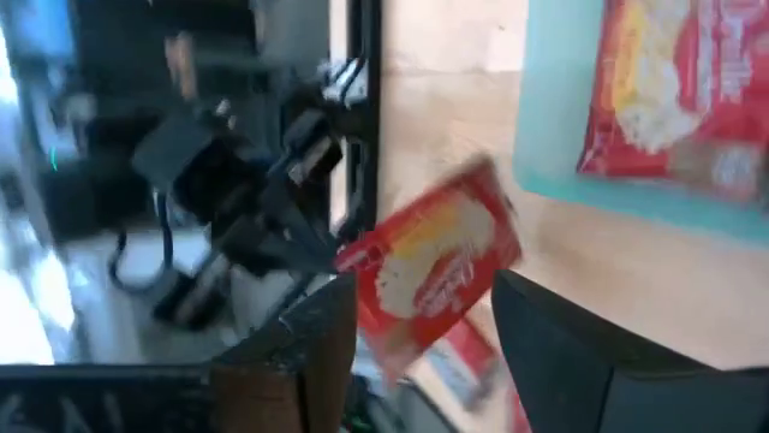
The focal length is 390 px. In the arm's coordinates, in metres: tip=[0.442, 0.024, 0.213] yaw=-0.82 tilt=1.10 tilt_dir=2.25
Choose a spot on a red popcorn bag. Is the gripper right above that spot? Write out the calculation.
Red popcorn bag: at (679, 107)
Where the gripper would land: (757, 204)
Error right in the image ≈ -0.046 m
Error up in the image ≈ 0.047 m
Image right, in the arm's axes = (cos(yaw), sin(yaw)) = (cos(-0.82), sin(-0.82)) = (0.682, -0.731)
Image up, in the arm's axes = (-sin(yaw), cos(yaw)) = (0.731, 0.682)
Move = error right × image right + error up × image up = -0.046 × (0.682, -0.731) + 0.047 × (0.731, 0.682) = (0.003, 0.066) m
New position = tip + move = (0.442, 0.024) + (0.003, 0.066) = (0.445, 0.090) m
Distance to move = √(0.003² + 0.066²) = 0.066 m
Lined up (within 0.02 m)? 0.066 ≥ 0.02, so no
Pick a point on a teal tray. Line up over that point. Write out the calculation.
Teal tray: at (565, 22)
Where the gripper would land: (757, 204)
Error right in the image ≈ -0.142 m
Error up in the image ≈ 0.108 m
Image right, in the arm's axes = (cos(yaw), sin(yaw)) = (cos(-0.82), sin(-0.82)) = (0.682, -0.731)
Image up, in the arm's axes = (-sin(yaw), cos(yaw)) = (0.731, 0.682)
Move = error right × image right + error up × image up = -0.142 × (0.682, -0.731) + 0.108 × (0.731, 0.682) = (-0.018, 0.177) m
New position = tip + move = (0.442, 0.024) + (-0.018, 0.177) = (0.424, 0.201) m
Distance to move = √((-0.018)² + 0.177²) = 0.178 m
Lined up already (within 0.02 m)? 0.178 ≥ 0.02, so no
